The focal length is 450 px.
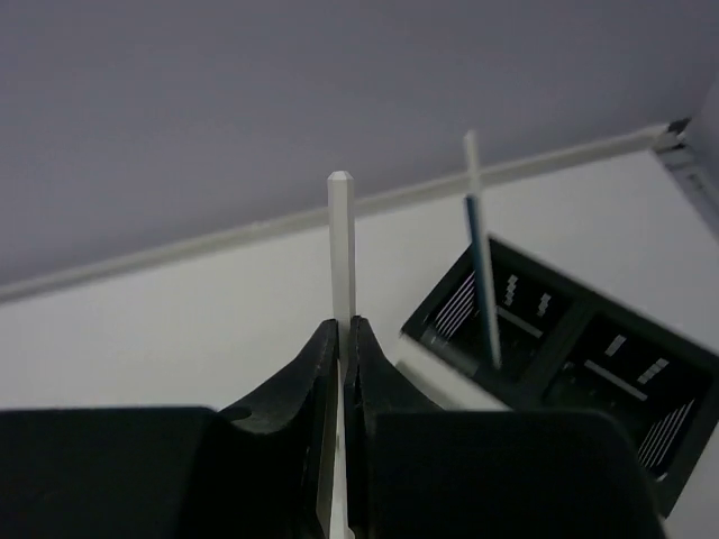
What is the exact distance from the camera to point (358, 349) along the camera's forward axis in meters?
0.11

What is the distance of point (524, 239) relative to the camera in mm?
492

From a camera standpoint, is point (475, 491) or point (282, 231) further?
point (282, 231)

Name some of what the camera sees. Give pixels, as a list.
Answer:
- white stick (339, 240)

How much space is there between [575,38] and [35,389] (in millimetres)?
696

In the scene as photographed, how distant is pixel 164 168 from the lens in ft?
1.66

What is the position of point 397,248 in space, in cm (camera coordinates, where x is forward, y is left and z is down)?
(51.8, -4.1, -2.8)

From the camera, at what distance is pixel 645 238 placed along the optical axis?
465 millimetres

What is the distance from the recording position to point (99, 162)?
482 mm

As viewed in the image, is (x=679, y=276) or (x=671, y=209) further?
(x=671, y=209)

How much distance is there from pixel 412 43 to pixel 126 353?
1.493 ft

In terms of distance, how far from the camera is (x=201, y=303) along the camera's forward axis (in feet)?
1.73

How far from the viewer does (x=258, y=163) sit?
51.7cm

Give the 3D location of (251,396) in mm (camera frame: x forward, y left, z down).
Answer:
(85, 21, 24)

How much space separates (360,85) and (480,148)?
0.585 ft

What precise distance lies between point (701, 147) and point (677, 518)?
41.8 cm

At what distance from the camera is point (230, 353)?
1.592ft

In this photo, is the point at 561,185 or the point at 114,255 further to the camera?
the point at 114,255
